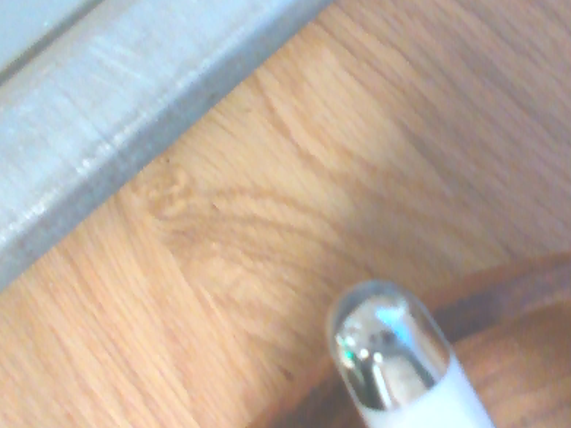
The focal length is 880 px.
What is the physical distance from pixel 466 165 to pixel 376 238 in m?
0.023

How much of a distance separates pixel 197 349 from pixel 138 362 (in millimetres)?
11

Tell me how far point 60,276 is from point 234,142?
4.1 centimetres

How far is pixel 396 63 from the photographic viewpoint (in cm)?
17.3

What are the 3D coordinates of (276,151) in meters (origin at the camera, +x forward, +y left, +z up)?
(0.170, 0.002, 0.012)

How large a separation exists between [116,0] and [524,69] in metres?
0.081

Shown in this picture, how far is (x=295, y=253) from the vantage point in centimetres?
17.1

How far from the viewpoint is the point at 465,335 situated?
0.119m

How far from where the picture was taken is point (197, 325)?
0.169 m

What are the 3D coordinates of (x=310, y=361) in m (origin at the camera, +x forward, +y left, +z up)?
(0.172, -0.005, -0.029)

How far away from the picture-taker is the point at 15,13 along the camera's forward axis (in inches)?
6.01

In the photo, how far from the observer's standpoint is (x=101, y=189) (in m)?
0.154

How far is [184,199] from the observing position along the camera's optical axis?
0.168 m

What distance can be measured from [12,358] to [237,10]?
0.075m

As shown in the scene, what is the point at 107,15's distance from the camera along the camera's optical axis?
15.2 cm

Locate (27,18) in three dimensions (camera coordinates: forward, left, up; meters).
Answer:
(0.152, 0.044, 0.033)

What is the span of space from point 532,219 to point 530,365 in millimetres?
32

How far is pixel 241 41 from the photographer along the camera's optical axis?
0.510 ft
